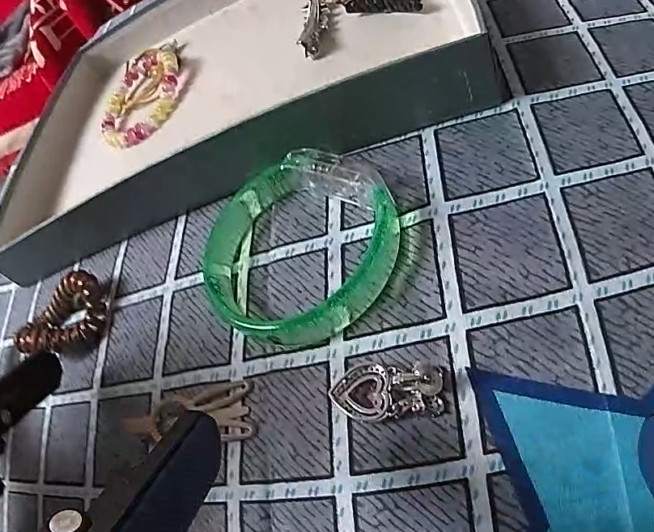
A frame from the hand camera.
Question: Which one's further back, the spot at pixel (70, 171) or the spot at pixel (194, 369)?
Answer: The spot at pixel (70, 171).

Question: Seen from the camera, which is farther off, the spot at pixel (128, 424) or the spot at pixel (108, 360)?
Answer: The spot at pixel (108, 360).

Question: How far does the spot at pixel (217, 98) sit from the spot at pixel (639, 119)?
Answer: 8.3 inches.

